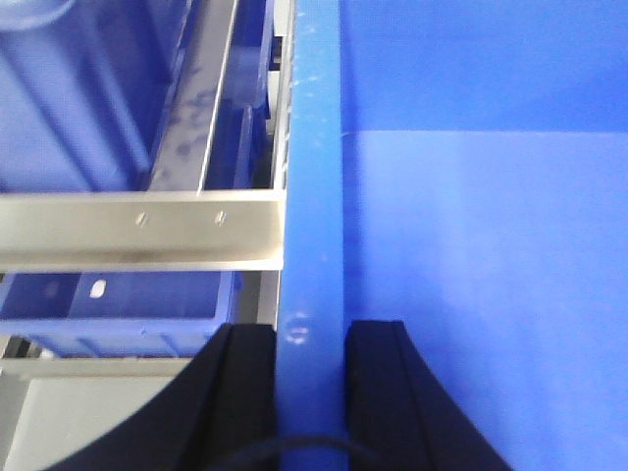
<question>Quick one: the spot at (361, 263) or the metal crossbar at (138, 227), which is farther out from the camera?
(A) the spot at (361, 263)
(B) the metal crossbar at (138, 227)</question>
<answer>(B) the metal crossbar at (138, 227)</answer>
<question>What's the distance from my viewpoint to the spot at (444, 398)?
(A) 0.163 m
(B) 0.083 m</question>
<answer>(B) 0.083 m</answer>
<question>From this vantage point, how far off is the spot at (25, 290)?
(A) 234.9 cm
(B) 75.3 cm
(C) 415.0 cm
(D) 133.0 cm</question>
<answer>(B) 75.3 cm</answer>
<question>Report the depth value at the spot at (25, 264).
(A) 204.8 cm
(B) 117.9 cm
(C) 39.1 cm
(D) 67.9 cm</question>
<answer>(C) 39.1 cm</answer>
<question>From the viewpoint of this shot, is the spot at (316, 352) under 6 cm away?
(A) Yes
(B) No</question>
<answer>(B) No</answer>
